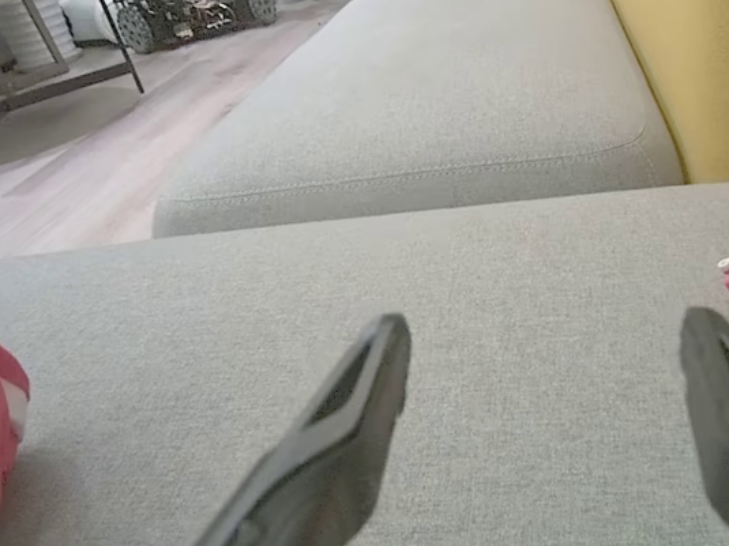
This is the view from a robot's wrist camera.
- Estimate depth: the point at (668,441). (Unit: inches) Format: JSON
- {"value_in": 9.9}
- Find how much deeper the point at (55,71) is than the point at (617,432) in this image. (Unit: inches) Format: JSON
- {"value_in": 120.5}
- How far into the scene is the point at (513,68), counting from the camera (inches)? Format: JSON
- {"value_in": 30.9}
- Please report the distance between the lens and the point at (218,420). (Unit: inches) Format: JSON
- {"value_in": 13.6}
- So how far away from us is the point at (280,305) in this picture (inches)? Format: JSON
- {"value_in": 16.6}
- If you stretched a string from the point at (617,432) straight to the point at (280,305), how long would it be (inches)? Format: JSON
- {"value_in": 8.8}
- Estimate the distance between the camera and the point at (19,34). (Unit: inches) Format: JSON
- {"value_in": 133.2}
